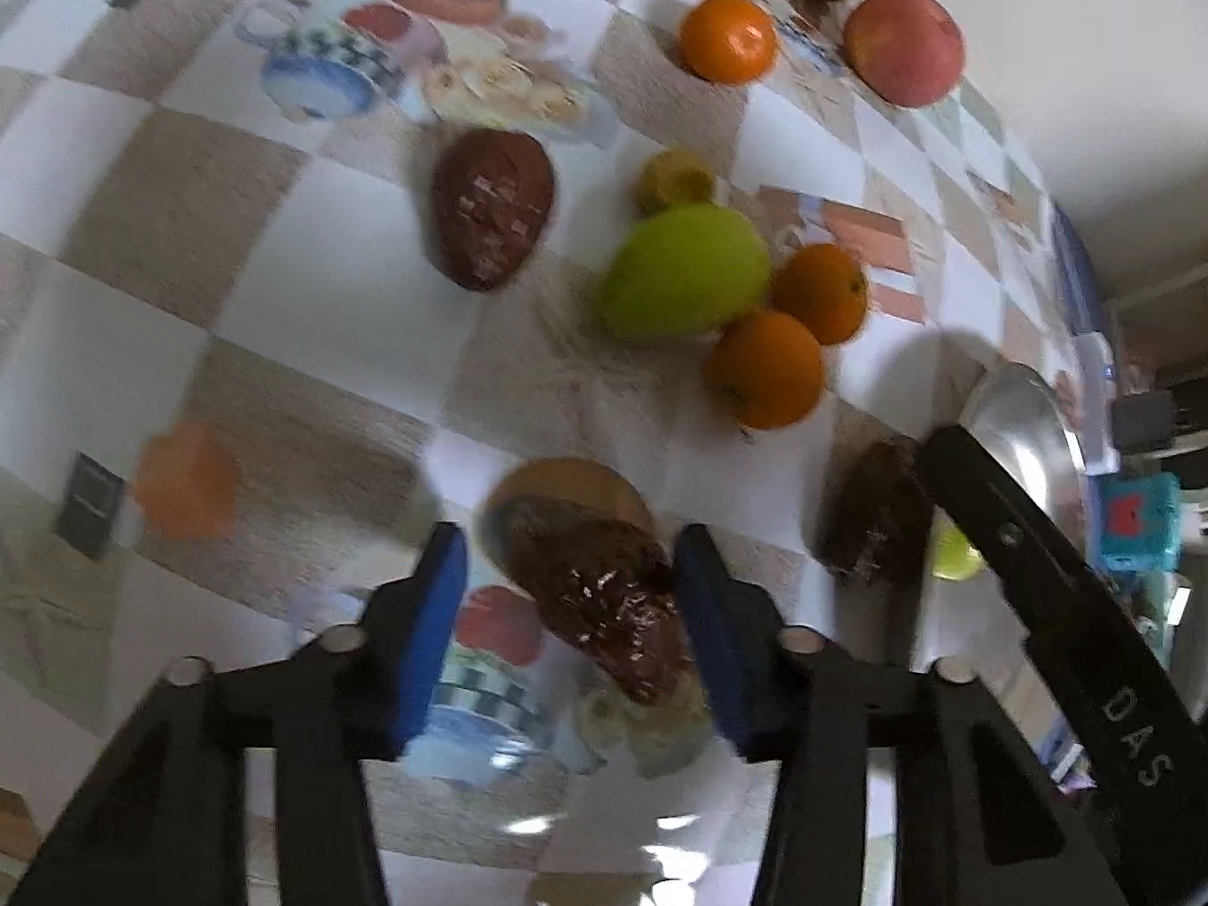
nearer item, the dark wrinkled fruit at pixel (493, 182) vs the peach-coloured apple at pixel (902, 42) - the dark wrinkled fruit
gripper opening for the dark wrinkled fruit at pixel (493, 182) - 0.031 m
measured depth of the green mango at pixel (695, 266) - 0.137 m
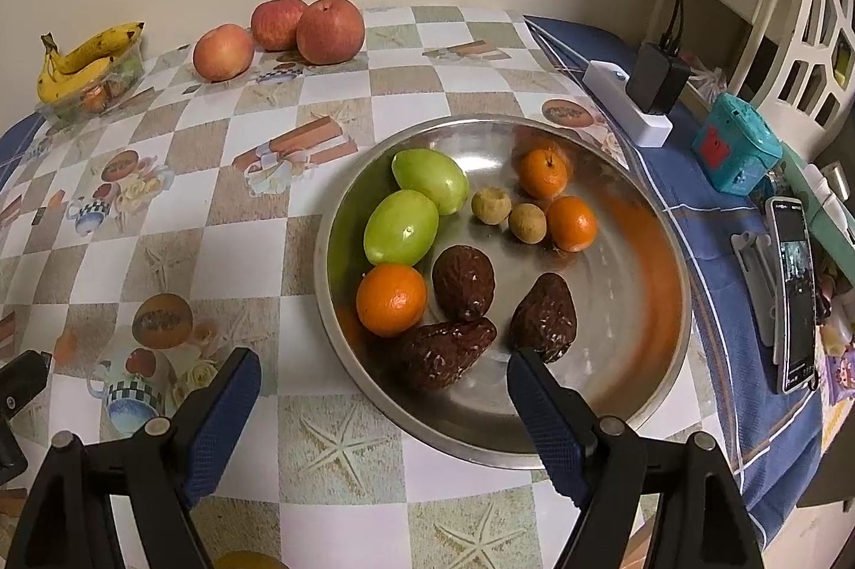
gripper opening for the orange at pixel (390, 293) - 0.036 m
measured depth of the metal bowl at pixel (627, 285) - 0.207 m
